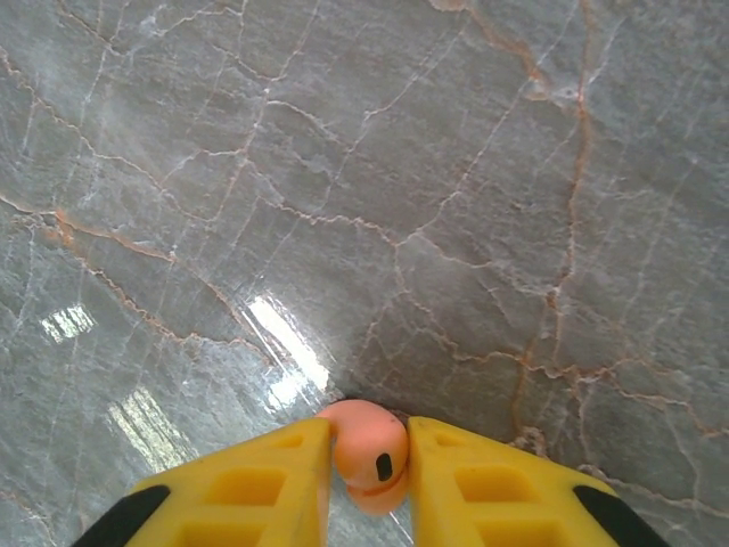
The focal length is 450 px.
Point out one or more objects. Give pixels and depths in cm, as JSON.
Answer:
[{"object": "grey marbled table", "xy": [457, 171], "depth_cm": 8.7}]

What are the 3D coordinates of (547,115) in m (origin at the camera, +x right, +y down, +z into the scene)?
(0.033, -0.028, 0.082)

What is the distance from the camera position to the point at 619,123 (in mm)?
78

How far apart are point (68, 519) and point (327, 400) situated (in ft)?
0.293

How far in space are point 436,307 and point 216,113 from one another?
65 millimetres

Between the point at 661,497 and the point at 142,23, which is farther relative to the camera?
the point at 142,23

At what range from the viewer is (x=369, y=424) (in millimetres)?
84

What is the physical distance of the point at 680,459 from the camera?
8.0 centimetres

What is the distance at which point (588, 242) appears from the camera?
81 millimetres

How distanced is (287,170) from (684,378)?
0.284 feet

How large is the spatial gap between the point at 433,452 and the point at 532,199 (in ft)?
0.160

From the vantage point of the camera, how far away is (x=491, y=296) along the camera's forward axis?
87 millimetres

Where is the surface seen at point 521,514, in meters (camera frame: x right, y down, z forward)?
(0.020, 0.032, 0.057)

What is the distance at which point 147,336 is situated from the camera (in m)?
0.111

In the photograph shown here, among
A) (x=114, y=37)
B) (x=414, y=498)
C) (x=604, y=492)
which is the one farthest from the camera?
(x=114, y=37)

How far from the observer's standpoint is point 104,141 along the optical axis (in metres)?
0.110

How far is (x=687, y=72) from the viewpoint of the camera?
7.5cm

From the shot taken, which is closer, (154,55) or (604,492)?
(604,492)
